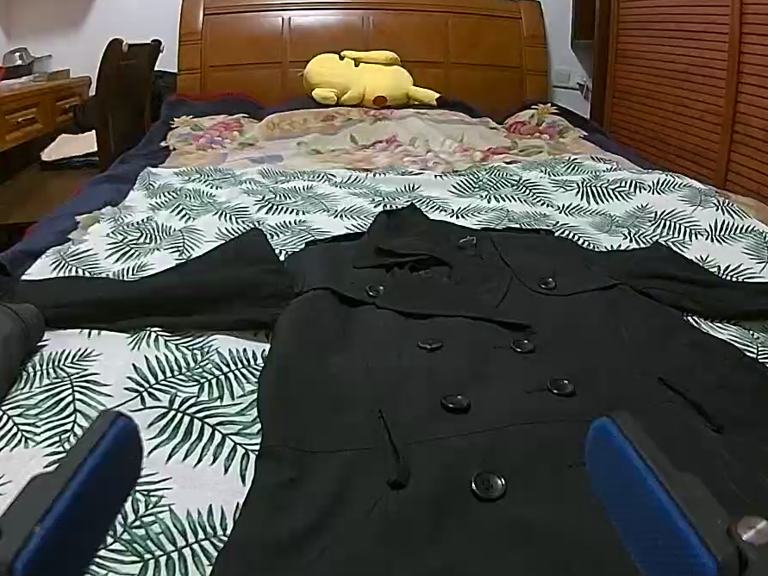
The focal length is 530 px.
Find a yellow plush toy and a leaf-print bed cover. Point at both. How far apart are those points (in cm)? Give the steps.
Yellow plush toy: pixel (364, 79), depth ≈ 177.4 cm
Leaf-print bed cover: pixel (165, 407), depth ≈ 41.2 cm
Difference in the image plane ≈ 77.7 cm
Depth difference = 177.4 − 41.2 = 136.2 cm
Distance = √(difference in the image plane² + depth difference²) = √(77.7² + 136.2²) = 156.8 cm
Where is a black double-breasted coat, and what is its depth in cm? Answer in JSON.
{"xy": [458, 424], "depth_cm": 39.1}
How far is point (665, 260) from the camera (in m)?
0.633
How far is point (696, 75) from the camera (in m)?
1.204
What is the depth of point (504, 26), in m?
1.976
